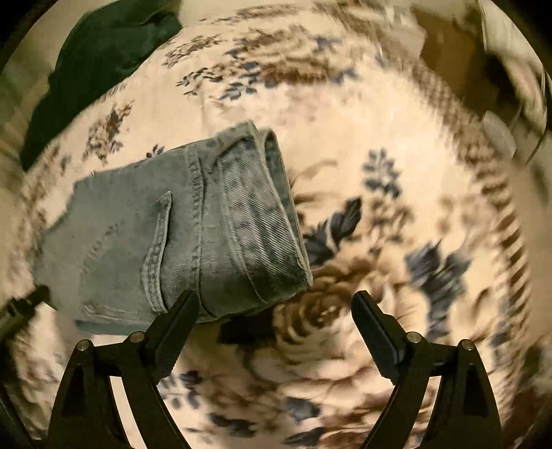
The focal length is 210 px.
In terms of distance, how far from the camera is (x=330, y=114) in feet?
0.779

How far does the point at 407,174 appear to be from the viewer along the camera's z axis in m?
0.200

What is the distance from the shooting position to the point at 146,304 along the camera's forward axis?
14.6 cm

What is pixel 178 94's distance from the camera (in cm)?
30.2

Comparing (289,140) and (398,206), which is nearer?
(398,206)

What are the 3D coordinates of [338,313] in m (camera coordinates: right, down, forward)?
(0.055, 0.068, 0.169)

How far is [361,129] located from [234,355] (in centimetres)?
28.6

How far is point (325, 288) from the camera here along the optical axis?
0.585ft

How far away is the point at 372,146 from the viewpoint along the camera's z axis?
21.6 cm

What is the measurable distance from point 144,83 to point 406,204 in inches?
23.55

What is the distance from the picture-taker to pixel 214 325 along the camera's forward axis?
17.9 centimetres

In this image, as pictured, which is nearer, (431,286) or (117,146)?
(431,286)

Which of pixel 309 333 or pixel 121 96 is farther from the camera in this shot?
pixel 121 96

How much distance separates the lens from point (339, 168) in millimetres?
211

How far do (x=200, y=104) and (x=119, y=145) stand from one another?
0.543 feet

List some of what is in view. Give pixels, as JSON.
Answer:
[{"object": "pants", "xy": [179, 235]}, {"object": "firm waistband", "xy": [262, 214]}]

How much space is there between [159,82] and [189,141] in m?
0.274

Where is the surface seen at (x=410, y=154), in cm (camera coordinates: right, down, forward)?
(16.5, -9.7, 20.7)
